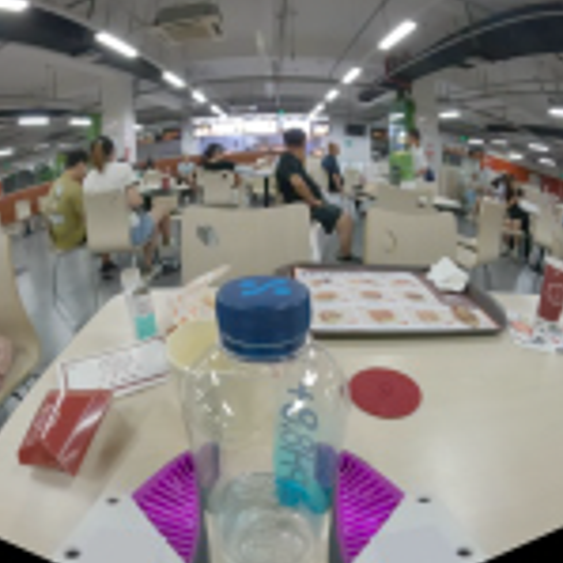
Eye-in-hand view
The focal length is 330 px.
- Estimate how far from the lens the point at (9, 228) is. [cm] Reply in plain English.
- The distance from the camera to the point at (9, 228) comes out to 491 cm.
- How far are the point at (341, 134) and the point at (266, 107) from each other in cm? Reply in plain English.
- The actual distance between the point at (341, 134) and the point at (266, 107) is close to 192 cm.
- What's the depth to the point at (527, 194) in cm? Reply in plain English.
- The z-distance from the camera to the point at (527, 194) is 343 cm.
- Is the point at (417, 92) or is the point at (266, 107) the farther one from the camera? Reply in plain English.
- When the point at (417, 92) and the point at (266, 107) are compared by camera distance, the farther is the point at (266, 107).
- I need to know: is the point at (202, 137) over 1100 cm from the camera?
- No
